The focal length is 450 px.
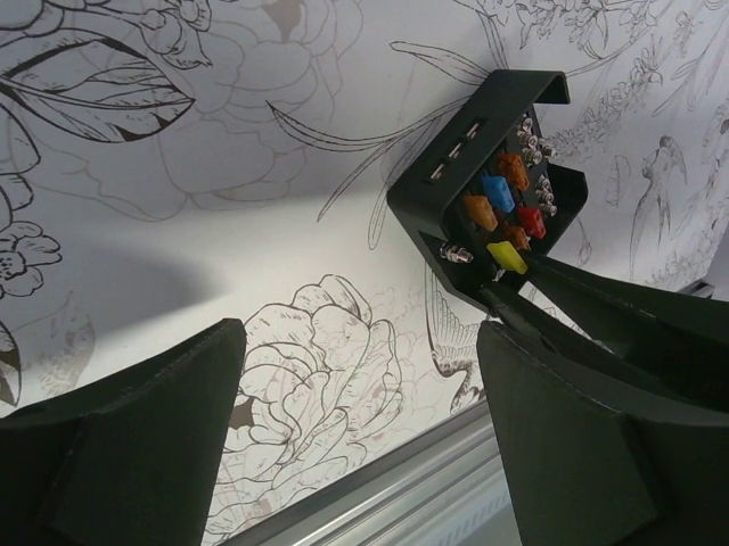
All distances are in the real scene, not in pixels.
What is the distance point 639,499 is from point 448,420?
0.255 meters

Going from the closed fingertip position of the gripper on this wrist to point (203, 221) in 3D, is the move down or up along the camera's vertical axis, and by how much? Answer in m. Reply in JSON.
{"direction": "up", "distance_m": 0.036}

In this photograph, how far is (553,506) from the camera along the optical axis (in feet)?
0.299

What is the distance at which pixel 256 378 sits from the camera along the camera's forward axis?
18.9 cm

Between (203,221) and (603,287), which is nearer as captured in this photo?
(203,221)

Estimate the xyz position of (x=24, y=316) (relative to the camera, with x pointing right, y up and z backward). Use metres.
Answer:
(-0.098, -0.012, -0.128)

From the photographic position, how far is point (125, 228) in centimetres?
13.5

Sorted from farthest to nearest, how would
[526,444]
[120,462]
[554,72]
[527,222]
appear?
[527,222] > [554,72] > [526,444] > [120,462]

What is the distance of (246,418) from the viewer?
0.635 ft

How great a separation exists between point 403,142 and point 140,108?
0.340 feet

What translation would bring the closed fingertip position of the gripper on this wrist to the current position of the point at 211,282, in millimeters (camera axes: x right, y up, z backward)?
(-49, 15, -10)

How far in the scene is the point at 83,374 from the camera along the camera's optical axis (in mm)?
144

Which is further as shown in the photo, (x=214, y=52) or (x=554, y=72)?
(x=554, y=72)

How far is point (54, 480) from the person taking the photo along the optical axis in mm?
61

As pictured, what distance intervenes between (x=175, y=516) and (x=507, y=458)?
8.4 centimetres

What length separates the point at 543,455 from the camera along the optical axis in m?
0.096

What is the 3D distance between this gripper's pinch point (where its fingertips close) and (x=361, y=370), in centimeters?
8.6

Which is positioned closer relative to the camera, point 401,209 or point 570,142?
point 401,209

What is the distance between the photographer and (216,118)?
0.140 meters

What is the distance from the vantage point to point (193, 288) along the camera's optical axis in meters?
0.156

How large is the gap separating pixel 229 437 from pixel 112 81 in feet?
0.468

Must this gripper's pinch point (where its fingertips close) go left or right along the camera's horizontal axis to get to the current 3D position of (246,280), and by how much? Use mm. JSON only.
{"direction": "left", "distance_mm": 38}

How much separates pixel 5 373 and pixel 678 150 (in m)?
0.476

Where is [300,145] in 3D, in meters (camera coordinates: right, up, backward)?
(-0.024, 0.047, -0.161)

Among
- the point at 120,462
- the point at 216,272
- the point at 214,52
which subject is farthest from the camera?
the point at 216,272

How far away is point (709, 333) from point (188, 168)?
19.1 cm

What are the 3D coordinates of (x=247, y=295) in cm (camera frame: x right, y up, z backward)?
(-4.5, -0.8, -17.1)
